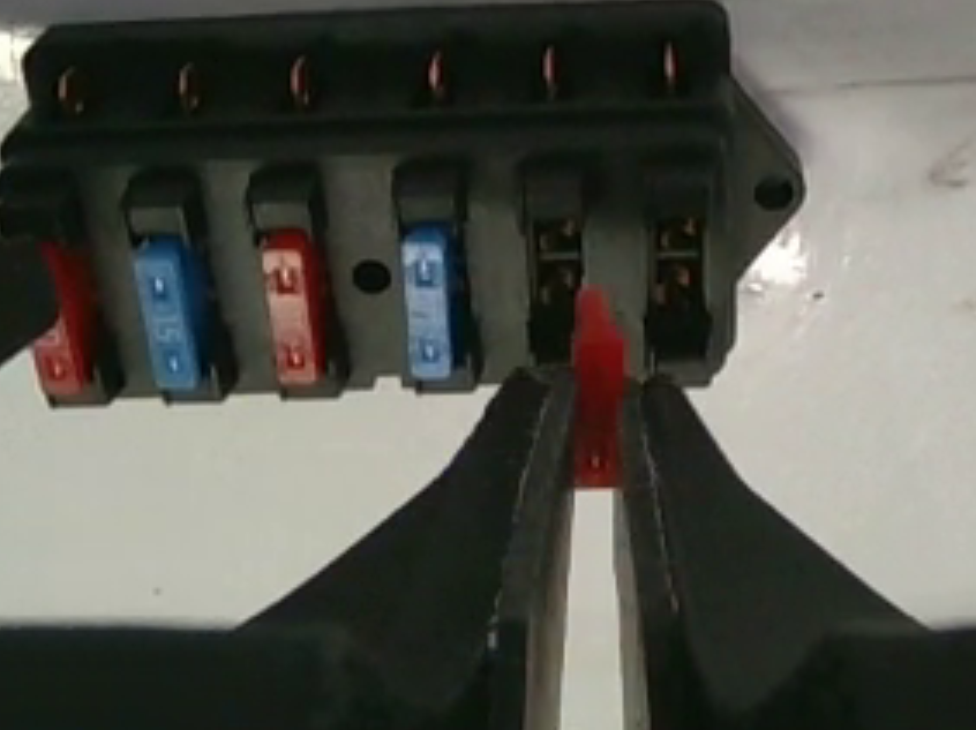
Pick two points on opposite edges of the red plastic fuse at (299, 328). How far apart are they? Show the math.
Real size ≈ 2.0 cm
Edge pixels: (287, 228), (307, 386)
Size in the image = sqrt((307 - 287)^2 + (386 - 228)^2) = 159 px
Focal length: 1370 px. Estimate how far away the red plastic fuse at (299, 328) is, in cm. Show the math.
Distance = focal length * real size / size in the image = 1370 * 2.0 / 159 = 17.2 cm
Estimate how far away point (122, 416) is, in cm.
21.7
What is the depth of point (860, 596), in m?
0.087
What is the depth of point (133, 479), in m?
0.223
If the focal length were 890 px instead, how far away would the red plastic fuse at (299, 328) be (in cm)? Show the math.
Distance = focal length * real size / size in the image = 890 * 2.0 / 159 = 11.2 cm
